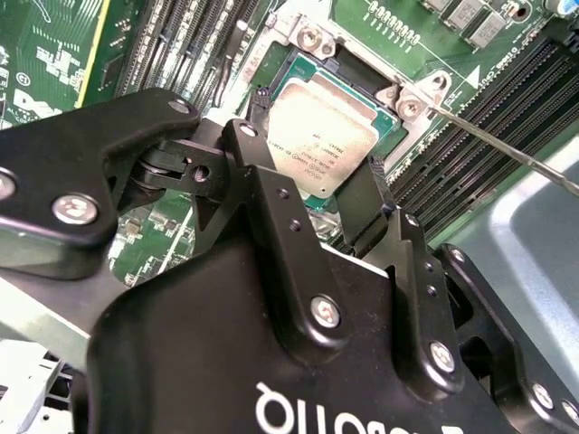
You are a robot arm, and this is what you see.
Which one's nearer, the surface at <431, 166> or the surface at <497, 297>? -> The surface at <497, 297>.
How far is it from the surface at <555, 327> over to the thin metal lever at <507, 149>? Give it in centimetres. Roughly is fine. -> 7 cm.
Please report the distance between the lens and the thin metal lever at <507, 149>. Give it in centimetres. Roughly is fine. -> 10 cm.
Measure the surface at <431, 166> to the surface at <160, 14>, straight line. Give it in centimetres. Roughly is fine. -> 12 cm.
